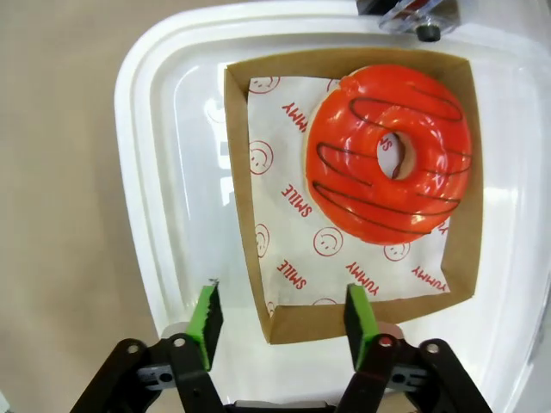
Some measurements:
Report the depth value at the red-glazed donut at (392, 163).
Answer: 0.17 metres
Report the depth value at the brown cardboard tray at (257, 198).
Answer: 0.17 metres
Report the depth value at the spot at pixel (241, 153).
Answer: 0.15 metres
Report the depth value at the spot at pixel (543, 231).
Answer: 0.19 metres
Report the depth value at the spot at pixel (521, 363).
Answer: 0.22 metres
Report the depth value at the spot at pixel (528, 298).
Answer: 0.20 metres
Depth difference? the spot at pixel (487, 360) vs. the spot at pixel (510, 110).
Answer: 0.05 metres
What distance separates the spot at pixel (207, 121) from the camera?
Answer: 0.16 metres
